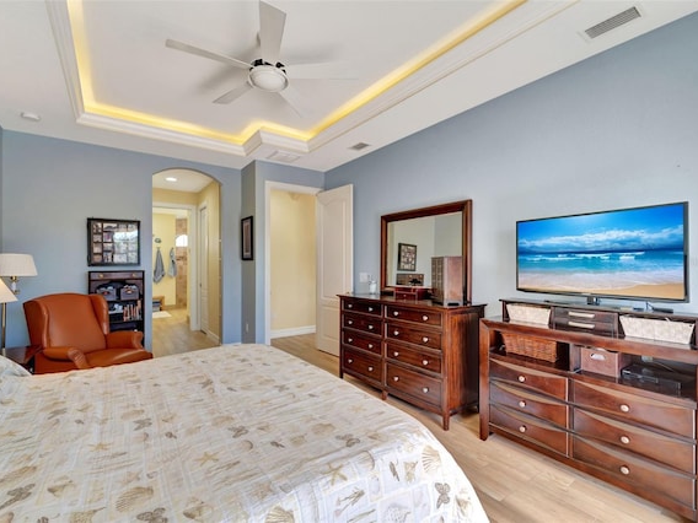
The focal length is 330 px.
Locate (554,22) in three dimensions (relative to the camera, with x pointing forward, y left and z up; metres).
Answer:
(1.86, -1.14, 1.33)

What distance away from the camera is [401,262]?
362 centimetres

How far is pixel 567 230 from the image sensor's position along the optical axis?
226 centimetres

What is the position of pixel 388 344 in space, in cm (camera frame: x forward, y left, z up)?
(305, -36, -77)

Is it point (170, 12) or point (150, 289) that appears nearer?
point (170, 12)

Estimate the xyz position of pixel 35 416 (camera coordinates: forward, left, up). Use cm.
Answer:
(124, 123, -61)

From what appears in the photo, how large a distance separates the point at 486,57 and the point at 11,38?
2905mm

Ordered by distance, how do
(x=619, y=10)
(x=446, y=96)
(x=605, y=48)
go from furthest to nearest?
1. (x=446, y=96)
2. (x=605, y=48)
3. (x=619, y=10)

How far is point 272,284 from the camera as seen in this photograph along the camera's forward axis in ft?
19.1

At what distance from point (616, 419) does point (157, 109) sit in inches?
172

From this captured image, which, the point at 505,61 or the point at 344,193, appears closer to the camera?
the point at 505,61

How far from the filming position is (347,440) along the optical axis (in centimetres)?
109

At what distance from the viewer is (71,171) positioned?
3542mm

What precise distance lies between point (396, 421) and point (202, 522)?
0.71m

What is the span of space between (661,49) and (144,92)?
3.82 meters

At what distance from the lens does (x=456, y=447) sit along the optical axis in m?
2.34

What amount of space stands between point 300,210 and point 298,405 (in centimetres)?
506

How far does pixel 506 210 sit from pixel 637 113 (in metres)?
0.95

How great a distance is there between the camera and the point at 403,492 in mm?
1017

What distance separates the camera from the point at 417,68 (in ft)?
8.49

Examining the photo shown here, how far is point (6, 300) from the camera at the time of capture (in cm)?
210

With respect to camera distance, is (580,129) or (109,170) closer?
(580,129)

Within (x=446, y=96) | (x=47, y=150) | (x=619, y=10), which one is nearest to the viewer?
(x=619, y=10)
